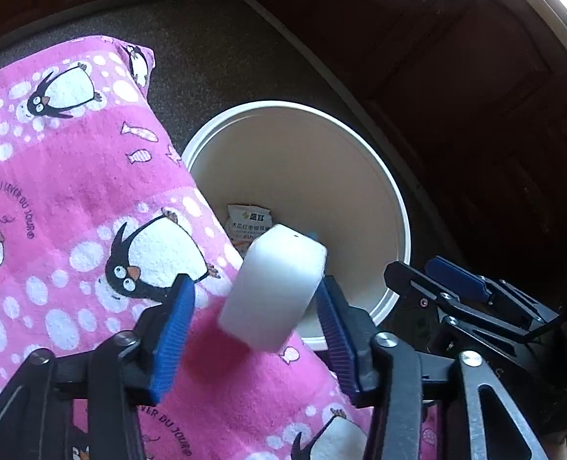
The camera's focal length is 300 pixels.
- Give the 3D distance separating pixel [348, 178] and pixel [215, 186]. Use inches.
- 7.3 inches or so.
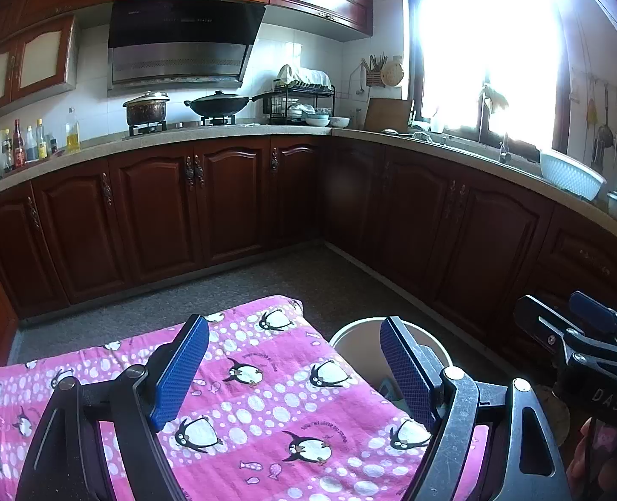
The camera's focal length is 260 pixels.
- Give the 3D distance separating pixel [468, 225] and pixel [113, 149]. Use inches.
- 59.0 inches or so.
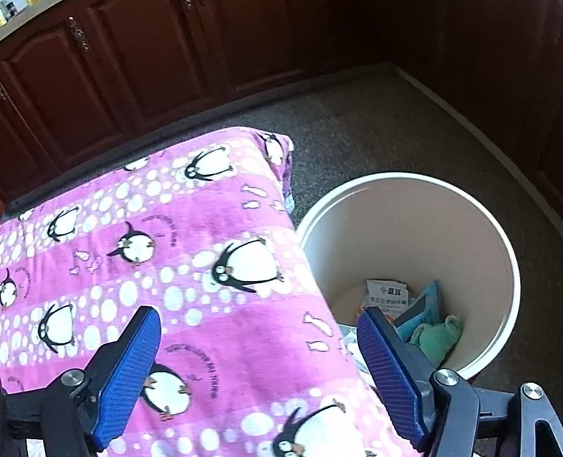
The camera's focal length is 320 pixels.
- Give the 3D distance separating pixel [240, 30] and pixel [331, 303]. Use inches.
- 40.6 inches or so.
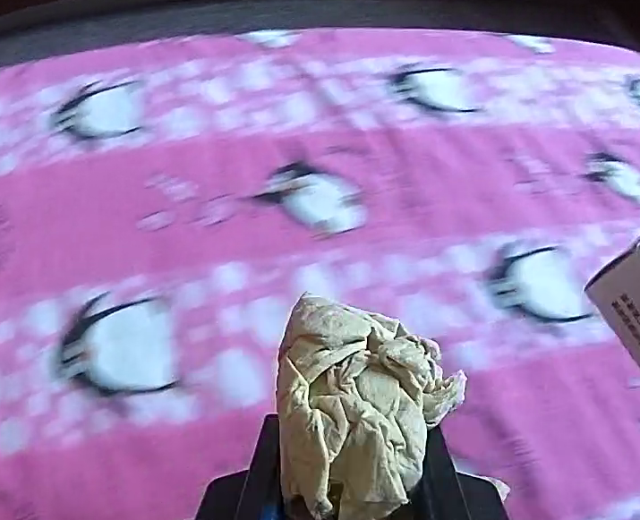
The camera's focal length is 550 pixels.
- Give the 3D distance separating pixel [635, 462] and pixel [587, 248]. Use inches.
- 4.5 inches or so.
